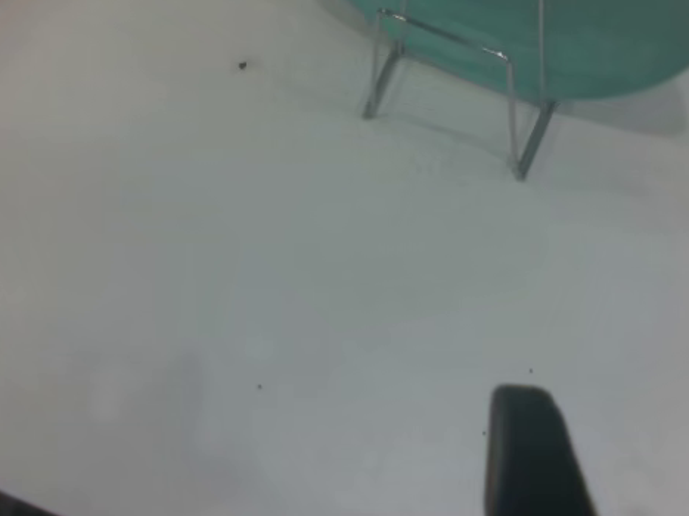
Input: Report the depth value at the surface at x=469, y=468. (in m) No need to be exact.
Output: 0.41 m
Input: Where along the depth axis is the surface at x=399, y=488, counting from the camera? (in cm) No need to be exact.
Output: 41 cm
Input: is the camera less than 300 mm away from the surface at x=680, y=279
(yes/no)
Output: no
